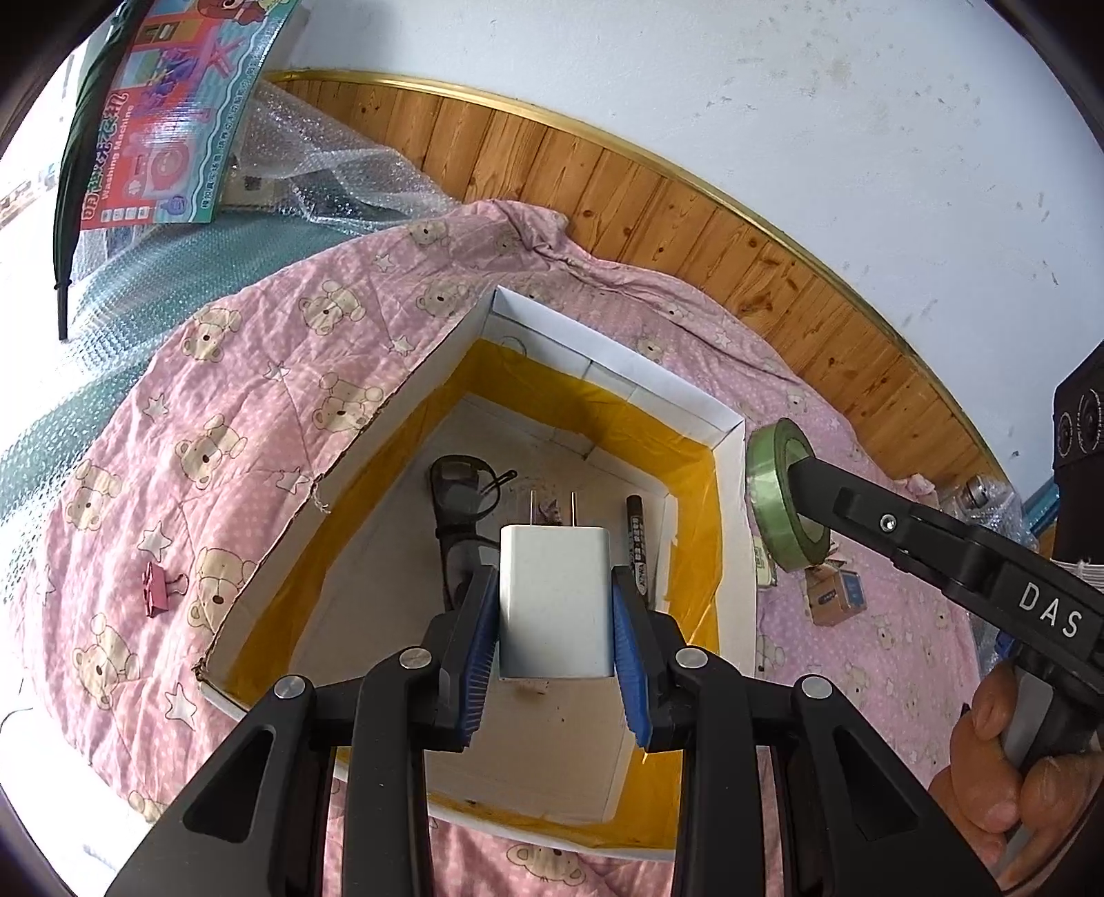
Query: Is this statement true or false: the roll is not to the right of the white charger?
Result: False
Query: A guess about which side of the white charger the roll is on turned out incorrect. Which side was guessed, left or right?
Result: Left
